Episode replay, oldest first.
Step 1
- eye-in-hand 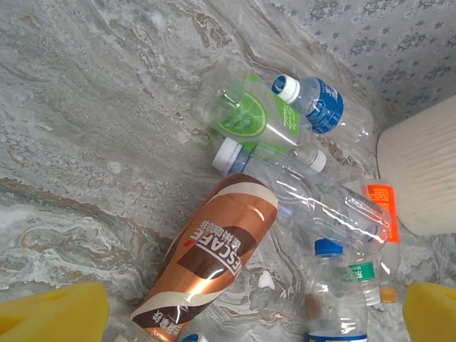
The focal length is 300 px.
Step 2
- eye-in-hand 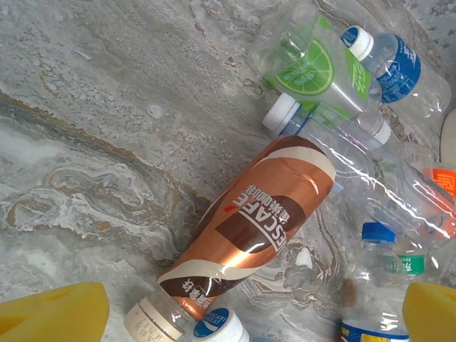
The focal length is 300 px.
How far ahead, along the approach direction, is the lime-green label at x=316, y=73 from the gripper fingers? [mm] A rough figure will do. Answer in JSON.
{"value_mm": 185}
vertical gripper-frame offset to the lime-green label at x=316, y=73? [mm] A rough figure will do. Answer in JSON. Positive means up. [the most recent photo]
{"up_mm": 49}
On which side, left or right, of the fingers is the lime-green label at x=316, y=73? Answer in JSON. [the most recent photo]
{"value": "right"}
